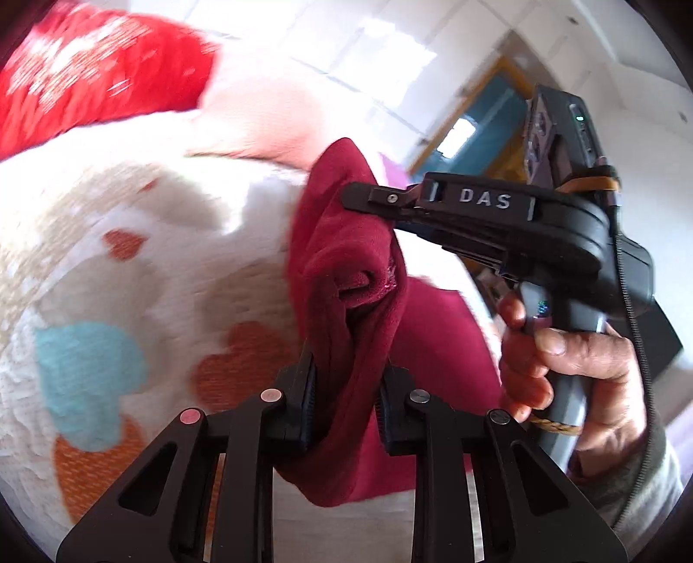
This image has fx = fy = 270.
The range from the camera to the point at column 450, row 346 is 30 cm.
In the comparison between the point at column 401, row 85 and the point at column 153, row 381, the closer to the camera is the point at column 153, row 381.
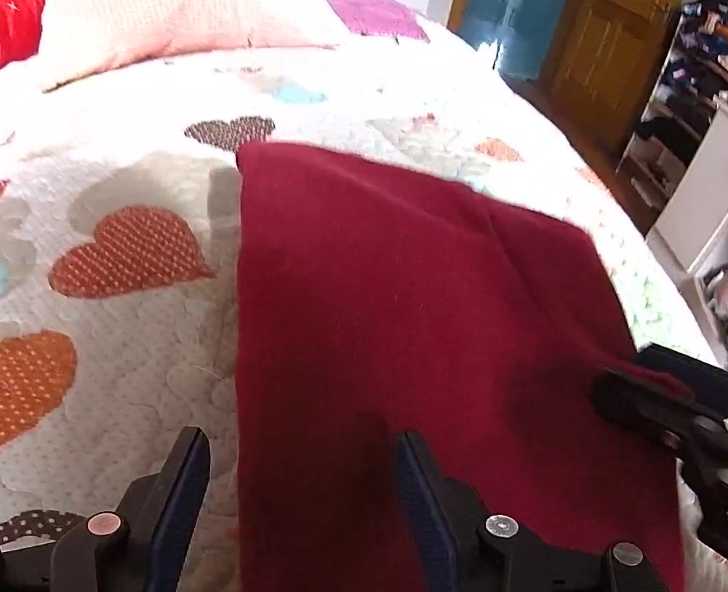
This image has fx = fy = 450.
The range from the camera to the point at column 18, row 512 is 12 cm.
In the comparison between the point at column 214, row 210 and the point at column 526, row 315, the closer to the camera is the point at column 526, row 315.
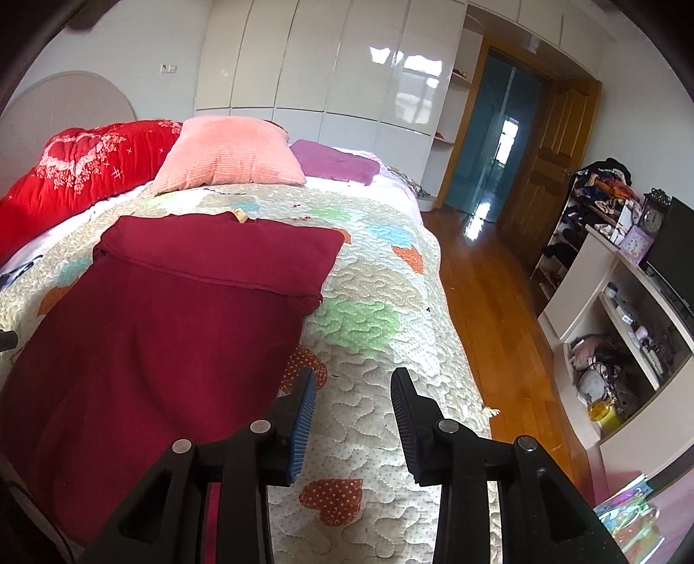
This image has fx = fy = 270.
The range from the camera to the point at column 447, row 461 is 7 cm.
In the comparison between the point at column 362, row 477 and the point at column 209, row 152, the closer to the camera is the point at column 362, row 477.
